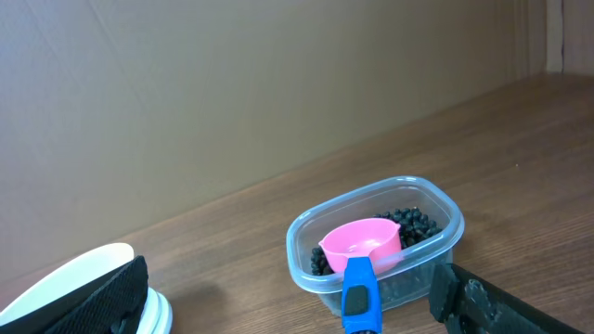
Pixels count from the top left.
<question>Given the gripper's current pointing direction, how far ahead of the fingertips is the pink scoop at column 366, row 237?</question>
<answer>16.6 cm</answer>
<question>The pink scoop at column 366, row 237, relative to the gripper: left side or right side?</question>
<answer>right</answer>
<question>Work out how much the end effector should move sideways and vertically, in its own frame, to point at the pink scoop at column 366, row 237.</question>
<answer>6.9 cm to the right, 11.3 cm down</answer>
